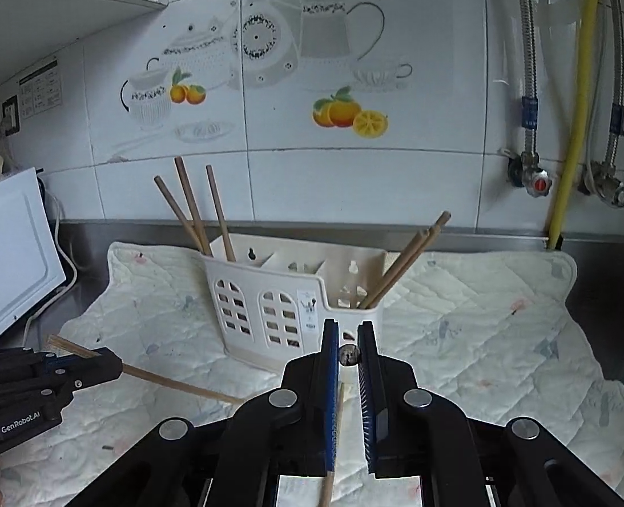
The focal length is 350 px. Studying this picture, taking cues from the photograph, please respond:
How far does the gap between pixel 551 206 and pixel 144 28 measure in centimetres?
68.8

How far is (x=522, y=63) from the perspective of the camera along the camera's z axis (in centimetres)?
35.2

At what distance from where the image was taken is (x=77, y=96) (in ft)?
1.67

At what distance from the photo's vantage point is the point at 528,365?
359 millimetres

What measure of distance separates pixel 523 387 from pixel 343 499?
0.771 feet

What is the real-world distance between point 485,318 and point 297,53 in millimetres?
449

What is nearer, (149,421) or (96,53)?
(149,421)

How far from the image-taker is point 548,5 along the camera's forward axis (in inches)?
11.87

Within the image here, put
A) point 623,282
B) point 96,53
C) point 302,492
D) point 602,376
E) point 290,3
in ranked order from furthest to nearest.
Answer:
point 96,53 > point 623,282 > point 290,3 > point 602,376 > point 302,492

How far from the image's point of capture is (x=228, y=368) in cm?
40.7

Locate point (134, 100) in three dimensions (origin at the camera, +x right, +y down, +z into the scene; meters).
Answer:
(-0.300, -0.248, 0.490)

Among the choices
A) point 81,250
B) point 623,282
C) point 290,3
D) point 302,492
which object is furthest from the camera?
point 81,250

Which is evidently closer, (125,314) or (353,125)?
(353,125)

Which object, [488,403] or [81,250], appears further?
[81,250]

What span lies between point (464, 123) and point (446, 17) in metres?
0.15

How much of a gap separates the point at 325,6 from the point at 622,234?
571 mm

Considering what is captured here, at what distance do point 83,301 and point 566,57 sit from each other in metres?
0.90

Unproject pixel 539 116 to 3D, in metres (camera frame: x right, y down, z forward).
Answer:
(0.303, -0.185, 0.377)

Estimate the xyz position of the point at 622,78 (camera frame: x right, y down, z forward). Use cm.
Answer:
(40.2, -23.0, 28.1)

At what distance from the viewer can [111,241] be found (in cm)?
60.8

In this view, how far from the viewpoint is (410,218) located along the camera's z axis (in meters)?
0.49

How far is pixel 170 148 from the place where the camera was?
1.696 feet

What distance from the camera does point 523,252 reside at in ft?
1.42
